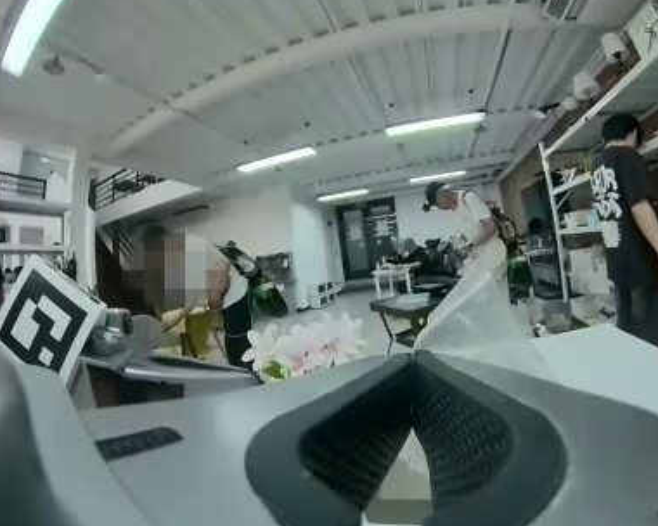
The camera sees pixel (599,250) at a depth of 4.7 feet.
Comparing pixel (262,49) with pixel (338,350), the nearer to the camera is pixel (338,350).
Of pixel (333,52) and pixel (234,104), the one nearer the lens is pixel (333,52).
In camera coordinates, pixel (610,314) has a depth of 3.5 feet.
The camera sees pixel (359,104) at a depth of 9.3 feet.
The distance of pixel (610,314) from pixel (599,250) is about 2.5 feet.
